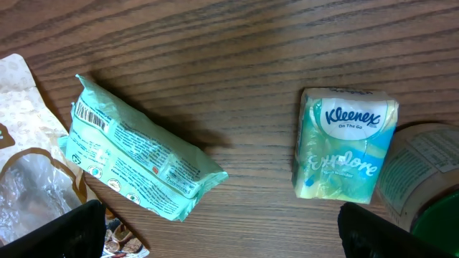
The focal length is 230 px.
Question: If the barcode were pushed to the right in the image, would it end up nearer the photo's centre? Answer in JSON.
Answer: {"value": "yes"}

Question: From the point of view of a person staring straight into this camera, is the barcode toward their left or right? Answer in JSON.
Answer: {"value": "right"}

